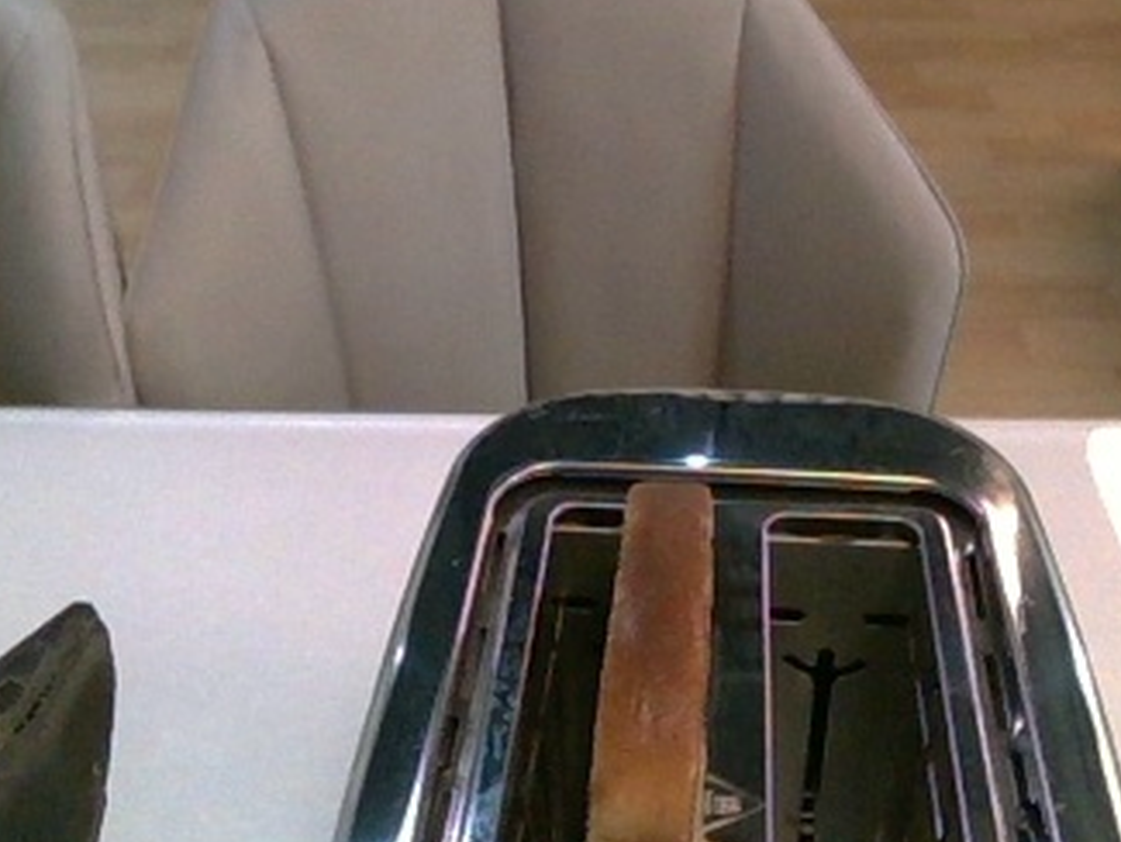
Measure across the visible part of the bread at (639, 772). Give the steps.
True size ≈ 2.0 cm
Edge pixels: (589, 767), (706, 779)
Size in the image = √((706 - 589)² + (779 - 767)²) = 118 px
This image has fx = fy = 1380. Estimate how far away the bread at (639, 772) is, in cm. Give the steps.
Depth = focal length · true size / size in the image = 1380 · 2.0 / 118 = 23.4 cm
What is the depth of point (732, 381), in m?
0.91
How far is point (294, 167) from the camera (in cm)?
83.2
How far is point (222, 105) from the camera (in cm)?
80.5
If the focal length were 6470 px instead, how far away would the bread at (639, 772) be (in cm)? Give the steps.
Depth = focal length · true size / size in the image = 6470 · 2.0 / 118 = 109.7 cm
